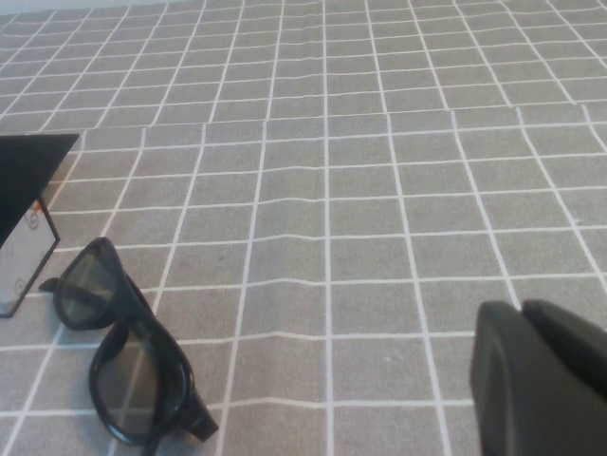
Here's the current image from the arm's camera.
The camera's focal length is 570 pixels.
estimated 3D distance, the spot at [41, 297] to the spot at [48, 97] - 29.2 centimetres
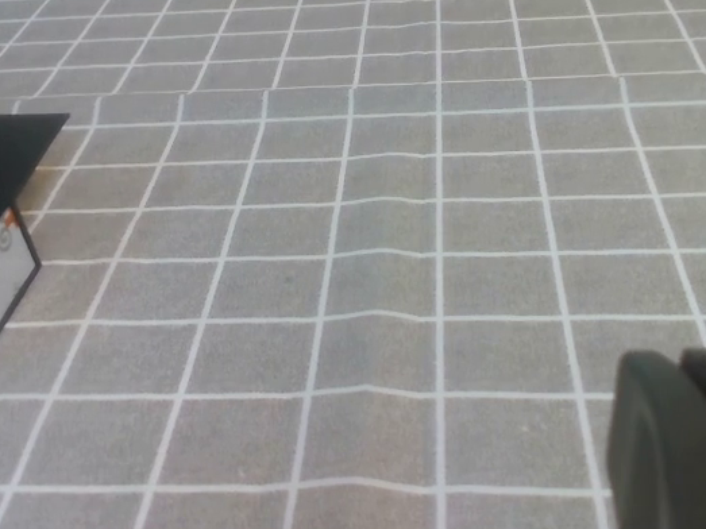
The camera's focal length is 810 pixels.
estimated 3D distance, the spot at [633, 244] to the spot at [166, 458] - 21.8 centimetres
